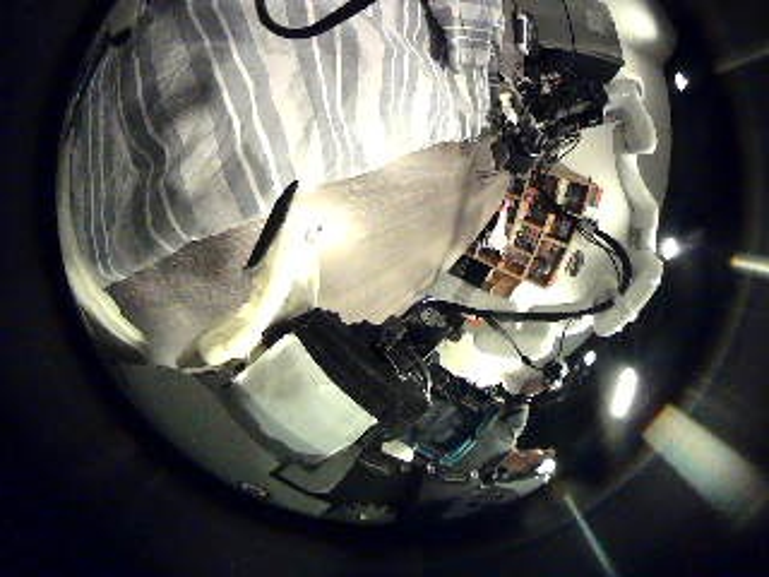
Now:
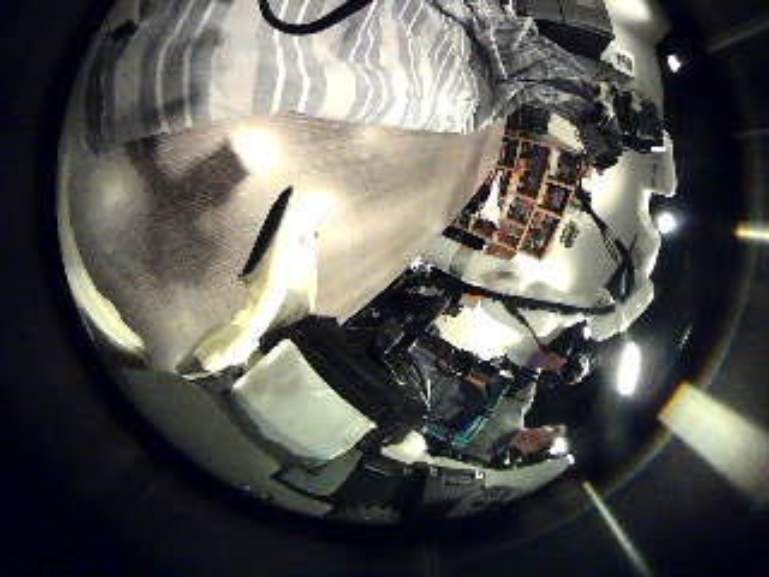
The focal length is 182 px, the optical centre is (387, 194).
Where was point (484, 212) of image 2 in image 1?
[491, 241]
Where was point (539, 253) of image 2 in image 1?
[544, 281]
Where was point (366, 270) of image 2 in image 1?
[377, 309]
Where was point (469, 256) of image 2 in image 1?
[471, 292]
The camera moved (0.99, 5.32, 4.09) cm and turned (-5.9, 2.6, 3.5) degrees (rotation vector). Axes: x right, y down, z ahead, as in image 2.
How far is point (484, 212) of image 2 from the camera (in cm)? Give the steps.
In image 1: (491, 241)
Lens distortion: too large to triangulate
Depth by eye ≈ 158.8 cm
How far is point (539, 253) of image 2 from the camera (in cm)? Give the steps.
In image 1: (544, 281)
Lens distortion: too large to triangulate
Depth by eye ≈ 196.5 cm
